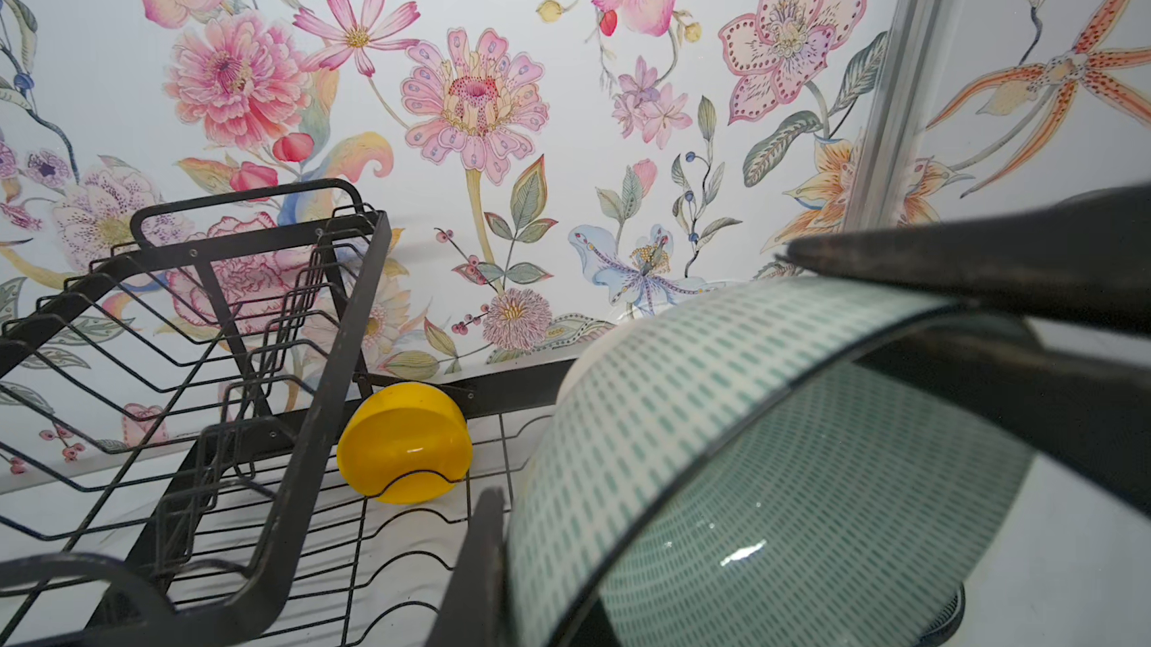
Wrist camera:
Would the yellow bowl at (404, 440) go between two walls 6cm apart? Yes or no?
No

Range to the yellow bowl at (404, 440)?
About 0.409m

